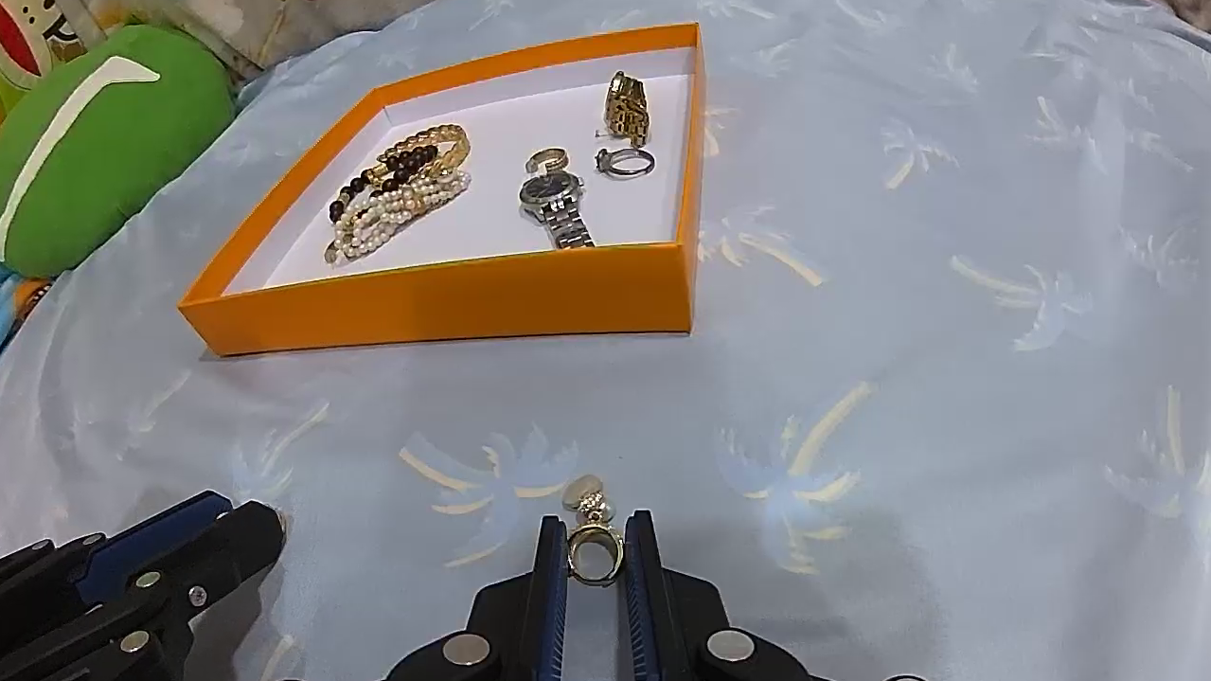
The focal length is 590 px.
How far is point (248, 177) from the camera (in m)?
0.378
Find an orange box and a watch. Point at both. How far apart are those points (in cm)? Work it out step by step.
Orange box: at (269, 291), depth ≈ 18.3 cm
Watch: at (553, 192), depth ≈ 22.1 cm
Difference across the image ≈ 10.8 cm
Depth difference = 22.1 - 18.3 = 3.8 cm
Distance = √(difference across the image² + depth difference²) = √(10.8² + 3.8²) = 11.4 cm
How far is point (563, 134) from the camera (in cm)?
27.0
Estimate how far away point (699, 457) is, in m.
0.142
